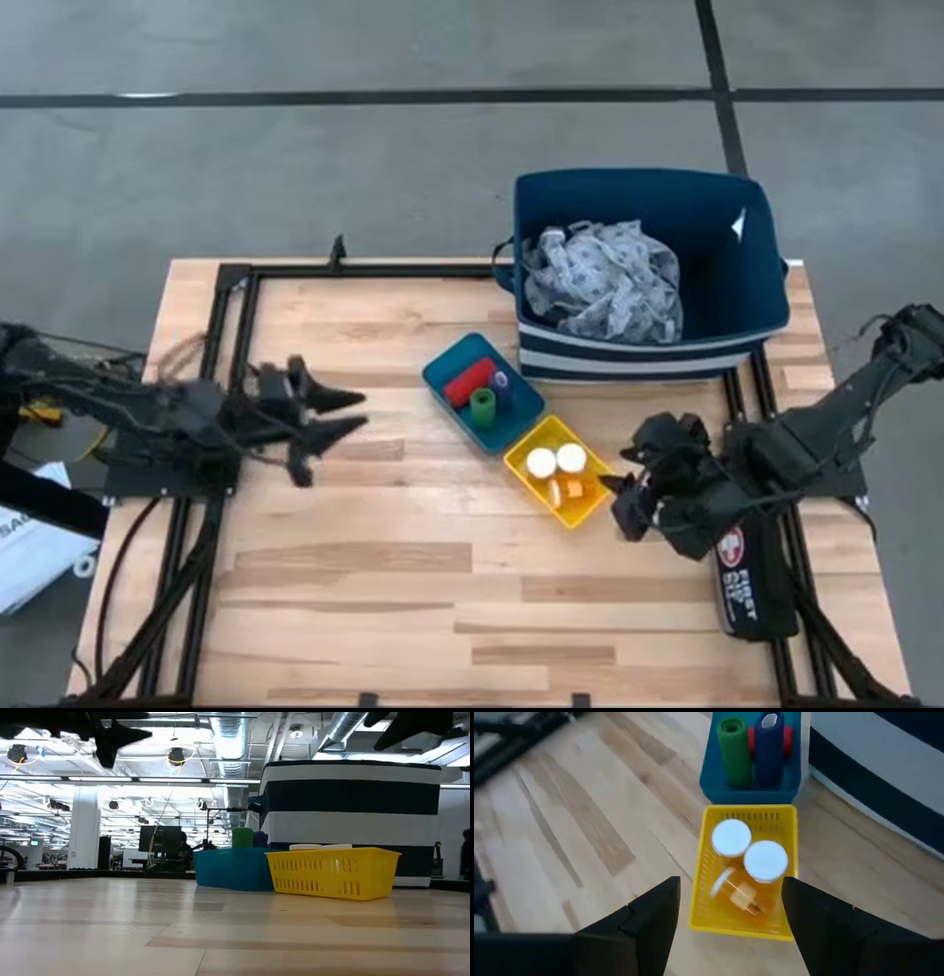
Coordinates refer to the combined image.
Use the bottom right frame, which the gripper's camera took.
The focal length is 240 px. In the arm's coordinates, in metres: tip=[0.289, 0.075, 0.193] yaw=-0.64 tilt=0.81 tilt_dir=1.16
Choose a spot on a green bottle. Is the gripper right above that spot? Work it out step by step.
Green bottle: at (731, 741)
Where the gripper would land: (755, 925)
Offset right in the picture ≈ -0.007 m
Offset up in the picture ≈ 0.204 m
Picture right, in the arm's axes = (cos(yaw), sin(yaw)) = (cos(-0.64), sin(-0.64)) = (0.802, -0.597)
Picture up, in the arm's axes = (-sin(yaw), cos(yaw)) = (0.597, 0.802)
Move = offset right × picture right + offset up × picture up = -0.007 × (0.802, -0.597) + 0.204 × (0.597, 0.802) = (0.116, 0.168) m
Goal = tip + move = (0.289, 0.075) + (0.116, 0.168) = (0.405, 0.243) m
Length of the move = √(0.116² + 0.168²) = 0.204 m
Lined up (within 0.02 m)? 0.204 ≥ 0.02, so no
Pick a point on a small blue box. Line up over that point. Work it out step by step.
Small blue box: at (740, 795)
Where the gripper would land: (755, 925)
Offset right in the picture ≈ -0.005 m
Offset up in the picture ≈ 0.152 m
Picture right, in the arm's axes = (cos(yaw), sin(yaw)) = (cos(-0.64), sin(-0.64)) = (0.802, -0.597)
Picture up, in the arm's axes = (-sin(yaw), cos(yaw)) = (0.597, 0.802)
Move = offset right × picture right + offset up × picture up = -0.005 × (0.802, -0.597) + 0.152 × (0.597, 0.802) = (0.087, 0.125) m
Goal = tip + move = (0.289, 0.075) + (0.087, 0.125) = (0.376, 0.200) m
Length of the move = √(0.087² + 0.125²) = 0.152 m
Lined up already (within 0.02 m)? 0.152 ≥ 0.02, so no
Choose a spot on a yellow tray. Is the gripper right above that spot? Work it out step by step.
Yellow tray: at (710, 904)
Where the gripper would land: (755, 925)
Offset right in the picture ≈ -0.055 m
Offset up in the picture ≈ 0.028 m
Picture right, in the arm's axes = (cos(yaw), sin(yaw)) = (cos(-0.64), sin(-0.64)) = (0.802, -0.597)
Picture up, in the arm's axes = (-sin(yaw), cos(yaw)) = (0.597, 0.802)
Move = offset right × picture right + offset up × picture up = -0.055 × (0.802, -0.597) + 0.028 × (0.597, 0.802) = (-0.027, 0.055) m
Goal = tip + move = (0.289, 0.075) + (-0.027, 0.055) = (0.262, 0.130) m
Length of the move = √((-0.027)² + 0.055²) = 0.061 m
Lined up (within 0.02 m)? 0.061 ≥ 0.02, so no
